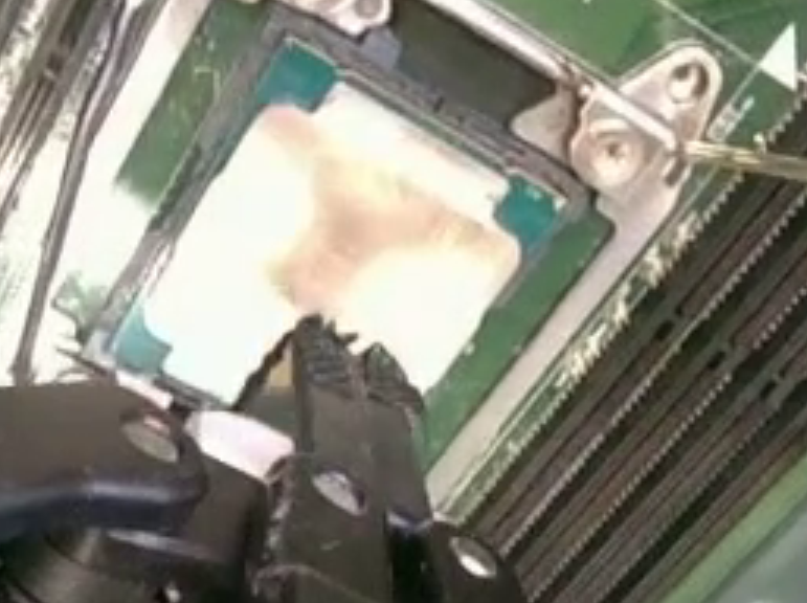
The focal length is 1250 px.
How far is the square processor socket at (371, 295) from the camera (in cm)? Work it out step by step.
Real span ≈ 4.3 cm
Edge pixels: (203, 197), (463, 349)
Span in pixels = √((463 - 203)² + (349 - 197)²) = 301 px
Distance from the camera = focal length · real span / span in pixels = 1250 · 4.3 / 301 = 17.9 cm
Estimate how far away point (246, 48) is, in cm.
16.4
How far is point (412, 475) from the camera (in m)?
0.140
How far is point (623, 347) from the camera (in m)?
0.188
